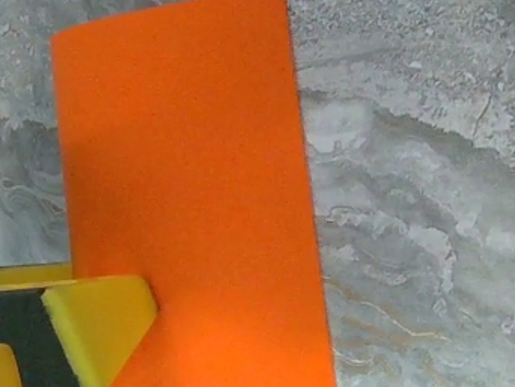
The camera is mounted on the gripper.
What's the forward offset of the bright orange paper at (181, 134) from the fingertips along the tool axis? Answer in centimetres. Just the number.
11.2
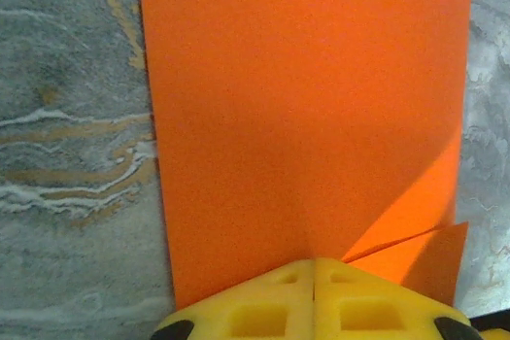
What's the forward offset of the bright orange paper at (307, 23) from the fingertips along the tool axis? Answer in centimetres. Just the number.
1.8
